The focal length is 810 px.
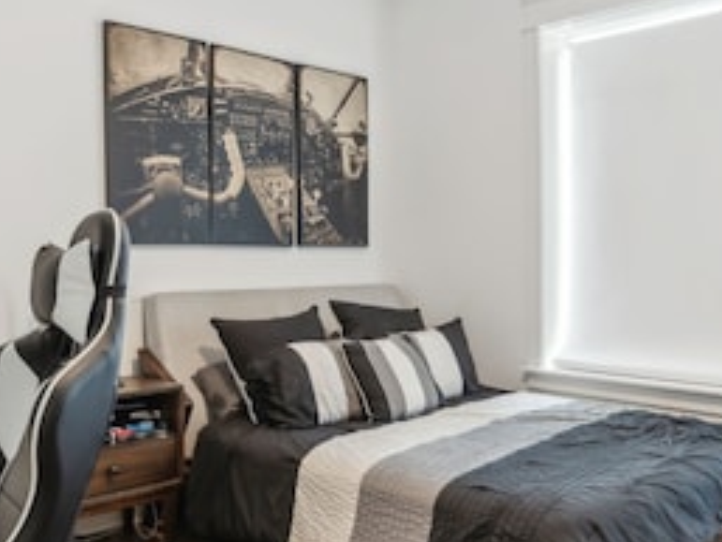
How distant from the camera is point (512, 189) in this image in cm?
390

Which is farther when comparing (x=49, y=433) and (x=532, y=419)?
(x=532, y=419)

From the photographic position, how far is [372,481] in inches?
99.2

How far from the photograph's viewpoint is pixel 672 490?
227 centimetres

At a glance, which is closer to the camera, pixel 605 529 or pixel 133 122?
pixel 605 529

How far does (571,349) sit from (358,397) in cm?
113

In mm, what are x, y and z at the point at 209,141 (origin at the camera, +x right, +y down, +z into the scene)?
(-670, -591, 3772)

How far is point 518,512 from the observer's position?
83.4 inches

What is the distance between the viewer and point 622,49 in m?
3.49

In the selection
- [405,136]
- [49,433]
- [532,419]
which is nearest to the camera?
[49,433]

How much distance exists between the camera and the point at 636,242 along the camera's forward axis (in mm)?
3465

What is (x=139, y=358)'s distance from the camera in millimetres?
3594

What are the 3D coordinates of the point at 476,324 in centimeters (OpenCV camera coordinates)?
(61, 27, 411)

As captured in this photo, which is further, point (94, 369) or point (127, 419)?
point (127, 419)

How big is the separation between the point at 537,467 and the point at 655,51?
1950mm

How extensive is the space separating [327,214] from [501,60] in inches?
46.8

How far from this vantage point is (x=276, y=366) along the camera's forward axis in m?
3.19

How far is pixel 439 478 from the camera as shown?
2.40m

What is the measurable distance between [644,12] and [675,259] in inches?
42.6

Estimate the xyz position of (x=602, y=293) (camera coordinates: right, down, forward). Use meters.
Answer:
(1.12, 0.10, 3.61)

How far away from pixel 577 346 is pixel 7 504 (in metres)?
2.82

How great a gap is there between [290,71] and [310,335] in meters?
1.35

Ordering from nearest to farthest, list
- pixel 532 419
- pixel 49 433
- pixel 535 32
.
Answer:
pixel 49 433
pixel 532 419
pixel 535 32
